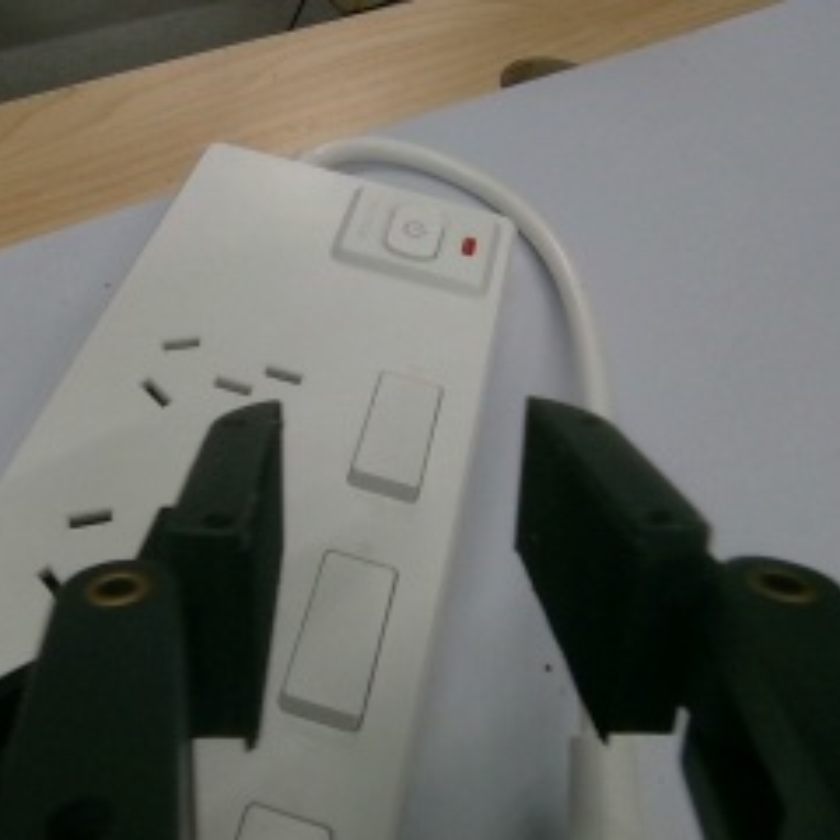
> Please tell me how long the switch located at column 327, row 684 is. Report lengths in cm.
Around 2.9 centimeters long.
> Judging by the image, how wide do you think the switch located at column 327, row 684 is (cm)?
Roughly 1.3 centimeters.
